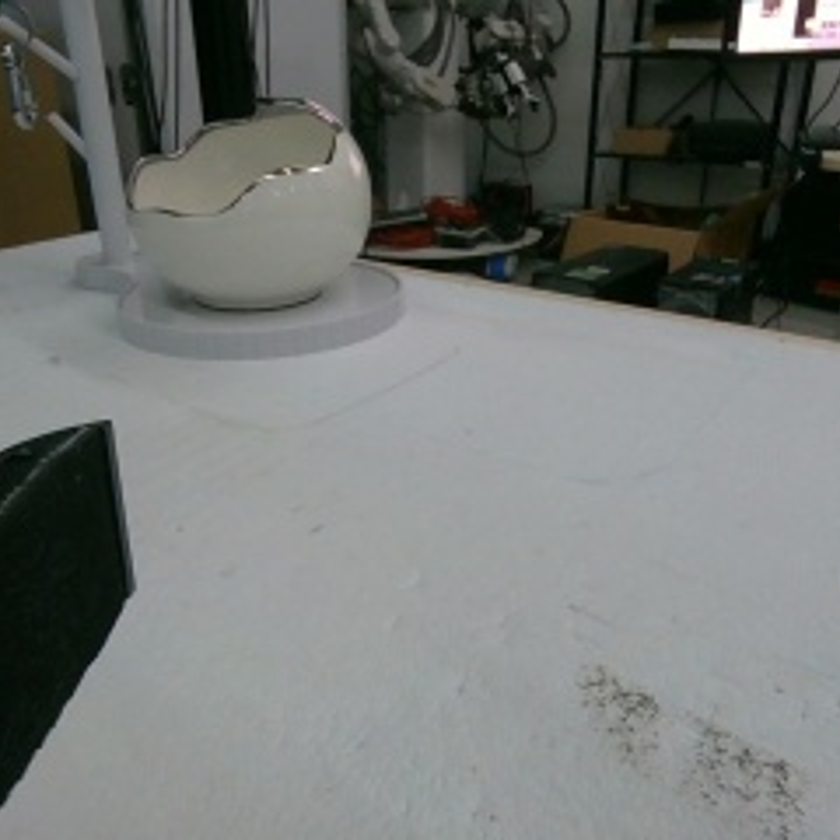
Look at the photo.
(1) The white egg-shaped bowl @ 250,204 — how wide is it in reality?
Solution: 12.9 cm
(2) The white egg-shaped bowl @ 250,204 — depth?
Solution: 37.0 cm
